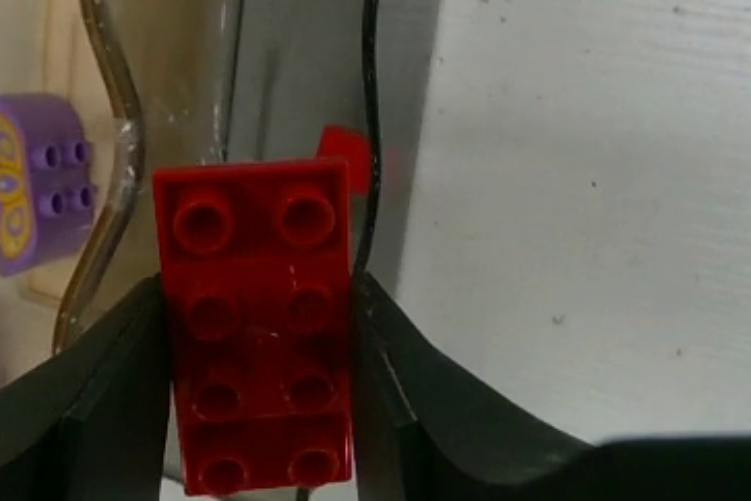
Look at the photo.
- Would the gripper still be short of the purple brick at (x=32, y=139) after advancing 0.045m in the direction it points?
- yes
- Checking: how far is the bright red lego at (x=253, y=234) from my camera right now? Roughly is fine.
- about 0.13m
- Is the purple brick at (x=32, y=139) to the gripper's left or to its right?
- left
